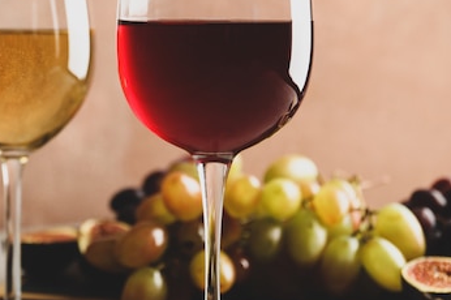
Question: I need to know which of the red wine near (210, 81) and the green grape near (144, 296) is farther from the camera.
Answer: Farther: the green grape

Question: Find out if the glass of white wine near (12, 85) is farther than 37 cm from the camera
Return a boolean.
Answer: True

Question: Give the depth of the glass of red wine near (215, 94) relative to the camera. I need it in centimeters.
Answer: I'd estimate 73.1 cm.

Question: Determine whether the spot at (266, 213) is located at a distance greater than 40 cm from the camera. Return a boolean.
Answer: True

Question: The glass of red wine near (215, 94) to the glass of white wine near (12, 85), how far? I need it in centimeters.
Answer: I'd say 13.6 cm.

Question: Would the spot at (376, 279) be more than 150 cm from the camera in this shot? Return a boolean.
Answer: False

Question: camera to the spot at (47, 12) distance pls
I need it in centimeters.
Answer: 84.4 cm.

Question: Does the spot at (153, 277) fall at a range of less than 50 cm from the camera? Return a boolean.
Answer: False

